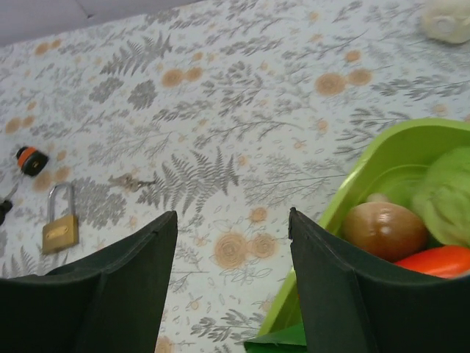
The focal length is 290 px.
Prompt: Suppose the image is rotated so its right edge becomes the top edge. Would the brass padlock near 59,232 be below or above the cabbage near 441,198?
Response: below

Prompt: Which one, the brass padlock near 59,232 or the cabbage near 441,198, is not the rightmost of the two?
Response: the brass padlock

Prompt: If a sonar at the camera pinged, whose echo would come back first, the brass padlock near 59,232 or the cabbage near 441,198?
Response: the cabbage

